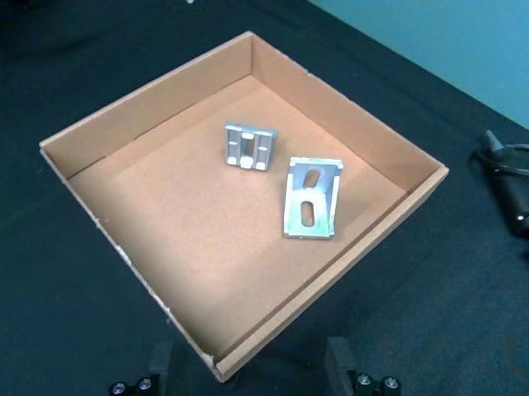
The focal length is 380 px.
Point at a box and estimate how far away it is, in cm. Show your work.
Pixel: (194, 222)
Edges: (129, 264), (343, 95)
Size in pixels = √((343 − 129)² + (264 − 95)²) = 273 px
True size ≈ 20.5 cm
Depth = focal length × true size ÷ size in pixels = 380 × 20.5 ÷ 273 = 28.5 cm
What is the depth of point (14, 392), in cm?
22.2
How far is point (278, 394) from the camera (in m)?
0.221
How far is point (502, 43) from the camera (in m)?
0.315
